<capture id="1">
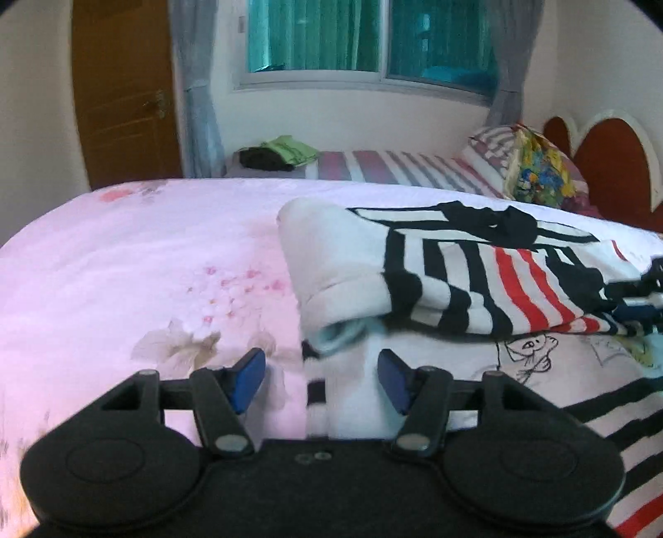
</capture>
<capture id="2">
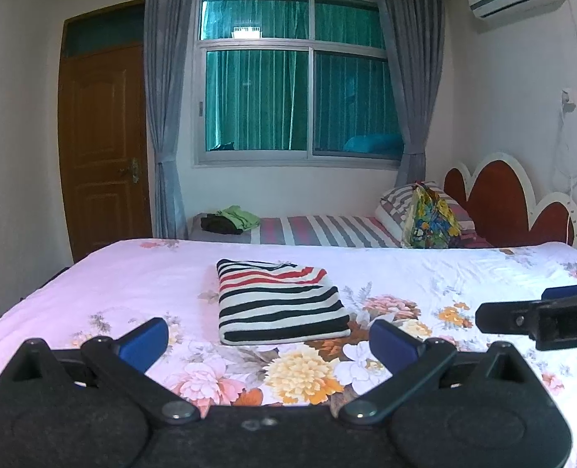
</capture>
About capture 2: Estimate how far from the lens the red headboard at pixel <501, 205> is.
1.518 metres
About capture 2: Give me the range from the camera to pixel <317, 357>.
0.423 metres
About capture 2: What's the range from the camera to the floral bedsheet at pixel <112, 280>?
0.593 metres
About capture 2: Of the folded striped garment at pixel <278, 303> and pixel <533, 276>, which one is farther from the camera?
Pixel <533, 276>
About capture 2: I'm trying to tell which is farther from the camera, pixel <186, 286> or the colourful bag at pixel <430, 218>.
The colourful bag at pixel <430, 218>
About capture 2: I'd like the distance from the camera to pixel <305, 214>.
2.215 metres
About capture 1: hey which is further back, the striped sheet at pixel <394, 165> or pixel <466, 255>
The striped sheet at pixel <394, 165>
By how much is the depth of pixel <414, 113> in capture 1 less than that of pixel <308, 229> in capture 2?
0.411 metres
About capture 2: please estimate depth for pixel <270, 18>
1.872 metres
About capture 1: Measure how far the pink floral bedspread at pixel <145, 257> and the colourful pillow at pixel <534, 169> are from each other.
1.436 metres
